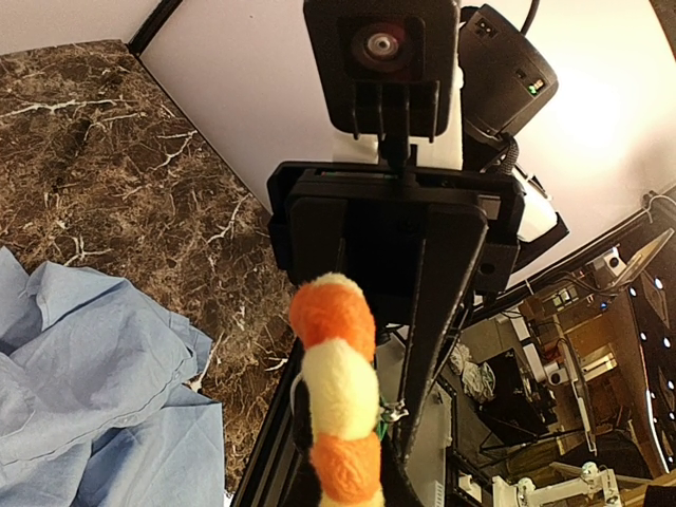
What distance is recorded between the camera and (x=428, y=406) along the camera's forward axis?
86.1 cm

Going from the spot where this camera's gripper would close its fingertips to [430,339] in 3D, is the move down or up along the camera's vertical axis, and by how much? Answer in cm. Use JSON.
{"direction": "up", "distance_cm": 2.9}

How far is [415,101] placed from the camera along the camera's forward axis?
0.320 feet

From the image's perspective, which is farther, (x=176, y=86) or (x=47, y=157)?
(x=176, y=86)

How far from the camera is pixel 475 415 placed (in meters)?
3.375

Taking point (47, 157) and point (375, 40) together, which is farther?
point (47, 157)

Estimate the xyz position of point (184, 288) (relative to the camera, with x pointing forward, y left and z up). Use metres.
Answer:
(0.483, 0.211, -0.054)

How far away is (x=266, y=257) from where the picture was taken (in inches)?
26.48

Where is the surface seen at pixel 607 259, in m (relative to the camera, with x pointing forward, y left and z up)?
(0.675, -0.637, -0.019)

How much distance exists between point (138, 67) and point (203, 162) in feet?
0.887

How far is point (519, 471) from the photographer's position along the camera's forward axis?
10.181 feet

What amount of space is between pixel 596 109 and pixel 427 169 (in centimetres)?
68.7

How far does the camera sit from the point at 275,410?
502mm

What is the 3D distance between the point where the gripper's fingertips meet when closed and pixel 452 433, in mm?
969

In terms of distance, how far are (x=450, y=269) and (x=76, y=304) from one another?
0.325 metres

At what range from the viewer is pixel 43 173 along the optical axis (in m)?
0.363

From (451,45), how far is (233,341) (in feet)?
1.638

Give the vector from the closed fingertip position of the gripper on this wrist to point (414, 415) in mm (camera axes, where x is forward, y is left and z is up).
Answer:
(0, -20, 8)

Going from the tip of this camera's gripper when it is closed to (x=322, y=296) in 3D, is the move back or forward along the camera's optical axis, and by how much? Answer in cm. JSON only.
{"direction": "back", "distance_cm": 2.6}

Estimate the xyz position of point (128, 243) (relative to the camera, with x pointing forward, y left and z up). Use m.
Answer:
(0.438, 0.278, 0.010)

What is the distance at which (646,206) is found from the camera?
0.600 metres

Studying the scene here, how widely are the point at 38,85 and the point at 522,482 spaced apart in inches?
57.92

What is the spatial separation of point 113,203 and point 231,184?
28.2cm

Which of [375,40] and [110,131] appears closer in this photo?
[375,40]

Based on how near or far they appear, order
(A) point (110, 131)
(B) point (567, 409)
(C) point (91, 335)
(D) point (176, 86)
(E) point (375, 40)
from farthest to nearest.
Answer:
(B) point (567, 409) > (D) point (176, 86) > (A) point (110, 131) > (C) point (91, 335) > (E) point (375, 40)

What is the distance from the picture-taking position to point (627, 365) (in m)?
3.509

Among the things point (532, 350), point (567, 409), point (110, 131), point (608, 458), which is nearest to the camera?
point (110, 131)
